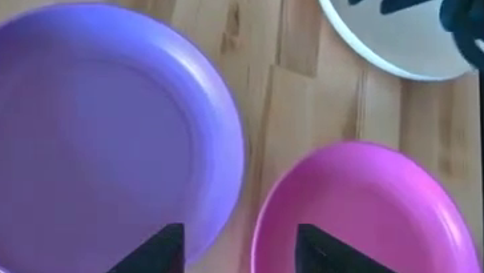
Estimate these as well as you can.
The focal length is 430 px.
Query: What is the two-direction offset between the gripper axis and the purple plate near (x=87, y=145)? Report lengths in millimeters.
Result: left: 93 millimeters, down: 31 millimeters
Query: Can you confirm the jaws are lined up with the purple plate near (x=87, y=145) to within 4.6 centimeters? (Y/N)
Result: N
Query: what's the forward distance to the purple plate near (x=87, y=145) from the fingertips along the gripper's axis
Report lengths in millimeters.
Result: 188 millimeters
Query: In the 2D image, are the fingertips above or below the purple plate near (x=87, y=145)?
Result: below
